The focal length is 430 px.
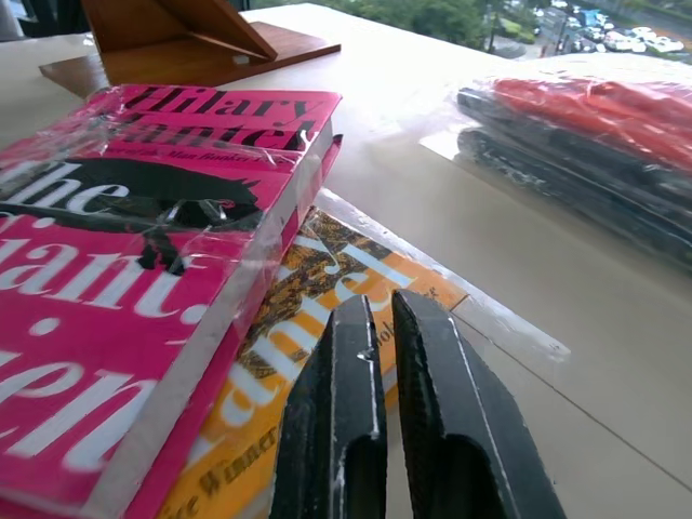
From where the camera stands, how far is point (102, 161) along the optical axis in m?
0.189

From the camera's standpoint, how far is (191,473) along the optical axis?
111 mm

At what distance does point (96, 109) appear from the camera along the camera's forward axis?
23.7cm

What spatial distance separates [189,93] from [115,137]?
6.4 cm

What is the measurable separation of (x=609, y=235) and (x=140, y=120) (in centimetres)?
27.0

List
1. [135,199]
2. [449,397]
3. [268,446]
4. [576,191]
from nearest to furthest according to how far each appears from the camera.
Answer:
[449,397] → [268,446] → [135,199] → [576,191]

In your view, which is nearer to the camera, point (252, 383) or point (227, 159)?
point (252, 383)

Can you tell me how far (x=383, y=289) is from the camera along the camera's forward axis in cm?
16.2

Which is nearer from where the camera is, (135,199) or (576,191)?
(135,199)

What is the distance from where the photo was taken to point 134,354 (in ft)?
0.366

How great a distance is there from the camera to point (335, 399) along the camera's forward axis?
6.2 cm

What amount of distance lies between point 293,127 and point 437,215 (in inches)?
3.88

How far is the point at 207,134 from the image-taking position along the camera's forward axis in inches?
8.27

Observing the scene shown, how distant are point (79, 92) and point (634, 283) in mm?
430

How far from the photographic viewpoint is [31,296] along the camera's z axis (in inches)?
5.01

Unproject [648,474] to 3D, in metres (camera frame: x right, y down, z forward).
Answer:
(0.102, 0.071, 0.140)

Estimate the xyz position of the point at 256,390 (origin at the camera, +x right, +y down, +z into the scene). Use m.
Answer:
(-0.026, 0.040, 0.131)

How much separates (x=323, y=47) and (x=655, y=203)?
0.404m

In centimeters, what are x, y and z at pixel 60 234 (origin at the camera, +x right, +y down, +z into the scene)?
(-9.9, -0.9, 14.9)

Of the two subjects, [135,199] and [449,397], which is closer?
[449,397]

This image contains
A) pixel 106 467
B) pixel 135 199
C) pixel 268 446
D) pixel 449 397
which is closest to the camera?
pixel 449 397

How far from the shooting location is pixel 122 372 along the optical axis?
10.7cm

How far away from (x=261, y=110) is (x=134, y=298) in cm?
14.2
